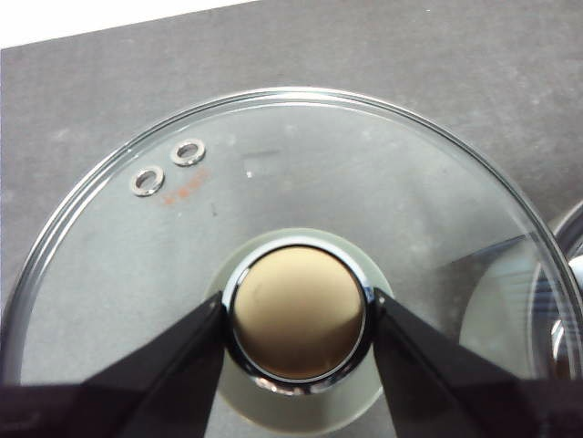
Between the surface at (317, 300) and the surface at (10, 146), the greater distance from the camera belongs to the surface at (10, 146).
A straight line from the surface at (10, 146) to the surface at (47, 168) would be 6.4 cm long.
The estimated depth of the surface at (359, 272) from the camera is 11.6 cm.
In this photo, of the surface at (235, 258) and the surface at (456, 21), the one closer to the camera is the surface at (235, 258).
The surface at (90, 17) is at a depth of 52.2 cm.
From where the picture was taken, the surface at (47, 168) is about 46.3 cm away.
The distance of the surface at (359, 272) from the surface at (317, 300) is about 1.4 cm.
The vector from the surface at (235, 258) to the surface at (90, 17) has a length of 53.0 cm.
